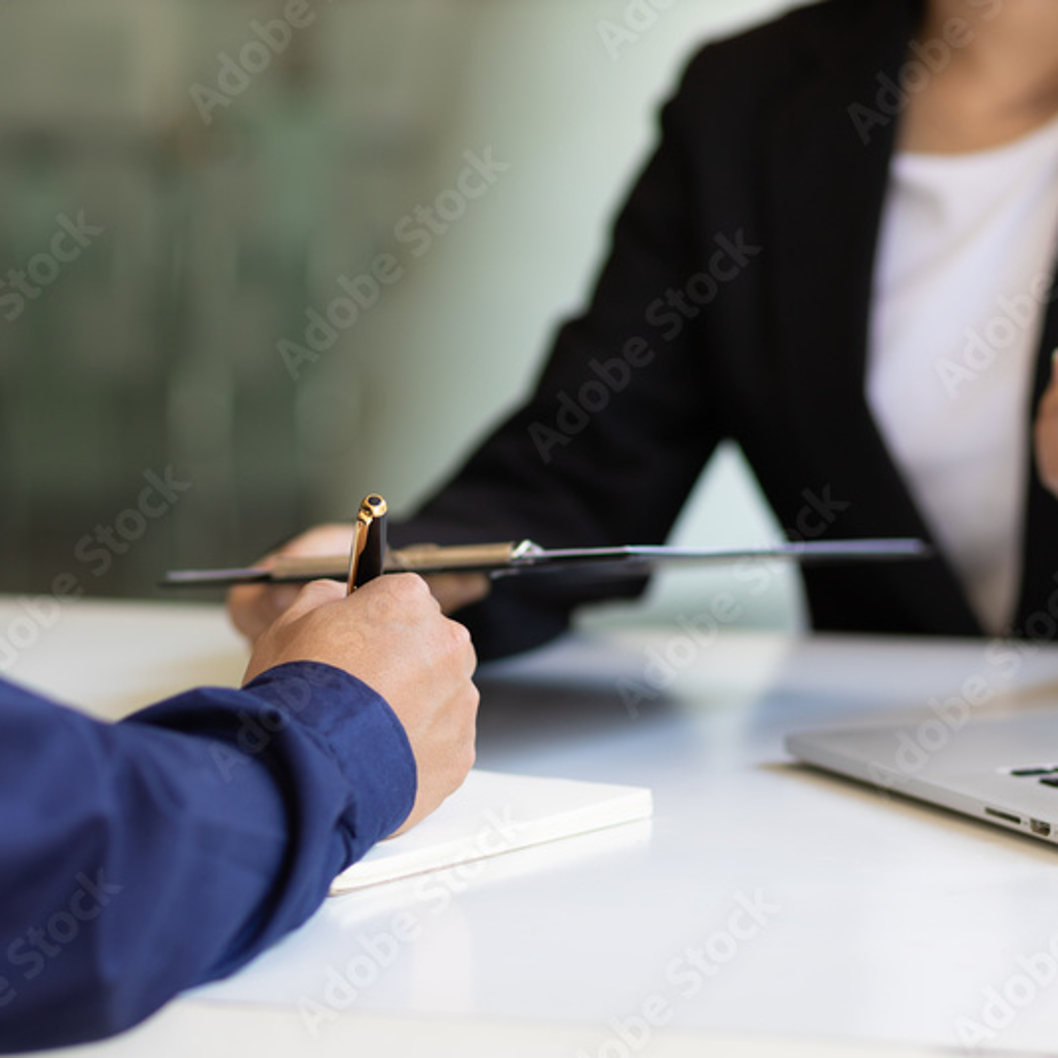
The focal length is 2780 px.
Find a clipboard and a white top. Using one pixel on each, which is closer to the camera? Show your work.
Clipboard: pixel (537, 563), depth ≈ 105.2 cm
White top: pixel (969, 335), depth ≈ 151.5 cm
Comparison: 105.2 < 151.5
Closer to the camera: clipboard
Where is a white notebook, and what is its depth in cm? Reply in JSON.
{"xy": [496, 823], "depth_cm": 98.4}
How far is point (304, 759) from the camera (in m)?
0.882
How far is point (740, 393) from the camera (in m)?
1.547
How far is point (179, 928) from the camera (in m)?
0.837
